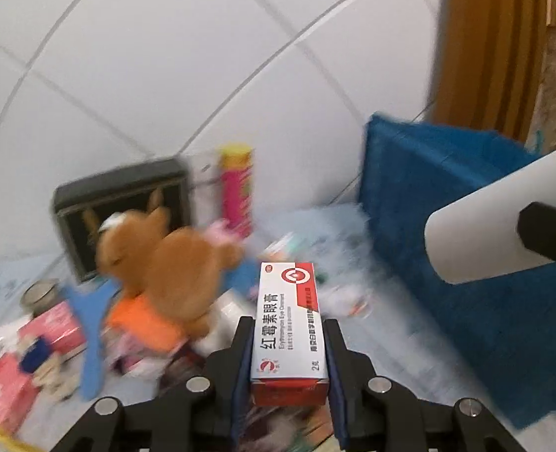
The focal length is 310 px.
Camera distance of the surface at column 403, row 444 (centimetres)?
5.0 centimetres
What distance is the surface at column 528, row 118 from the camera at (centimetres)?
77.7 centimetres
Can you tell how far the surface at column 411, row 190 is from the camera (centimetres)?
43.8 centimetres
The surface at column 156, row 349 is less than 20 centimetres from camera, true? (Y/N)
N
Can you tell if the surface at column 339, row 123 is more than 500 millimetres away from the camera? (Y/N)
Y
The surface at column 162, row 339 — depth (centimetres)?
38.2 centimetres
